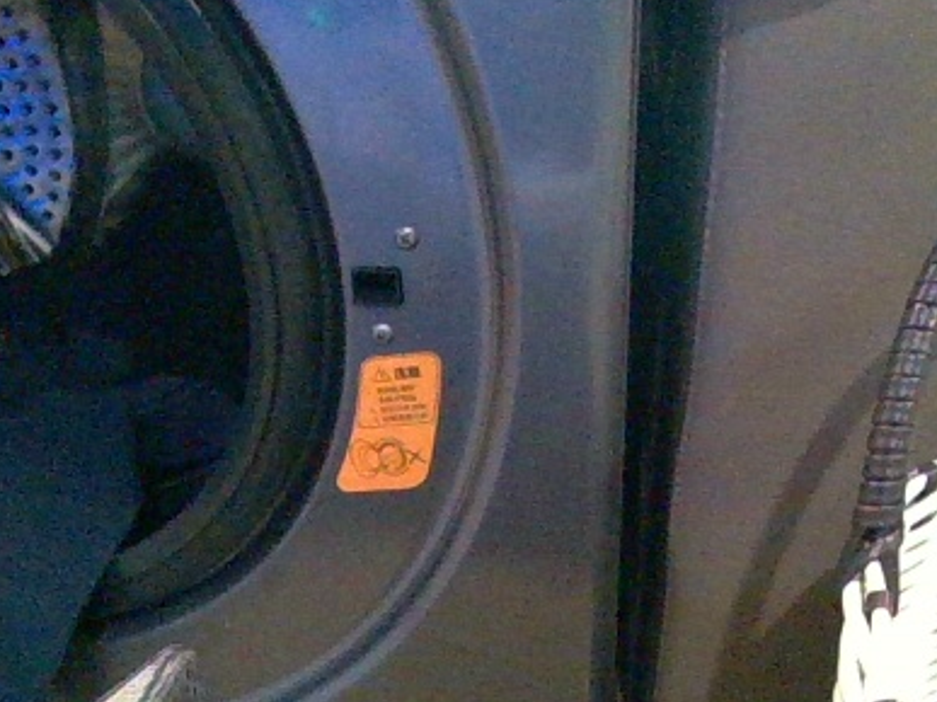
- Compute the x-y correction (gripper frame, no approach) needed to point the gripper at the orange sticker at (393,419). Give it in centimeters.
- 4.8 cm left; 10.8 cm down
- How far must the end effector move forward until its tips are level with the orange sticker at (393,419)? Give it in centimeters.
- 25.1 cm
